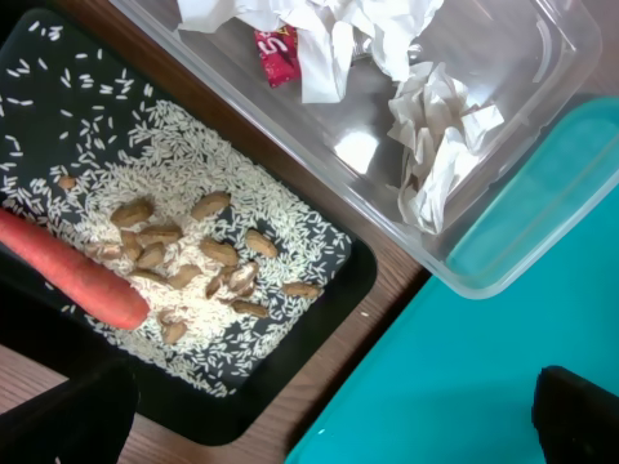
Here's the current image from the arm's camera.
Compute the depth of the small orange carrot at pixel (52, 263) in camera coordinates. approximately 26.2 cm
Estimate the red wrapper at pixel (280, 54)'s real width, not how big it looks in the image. approximately 2.0 cm
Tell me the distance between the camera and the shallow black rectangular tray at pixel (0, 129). approximately 25.2 cm
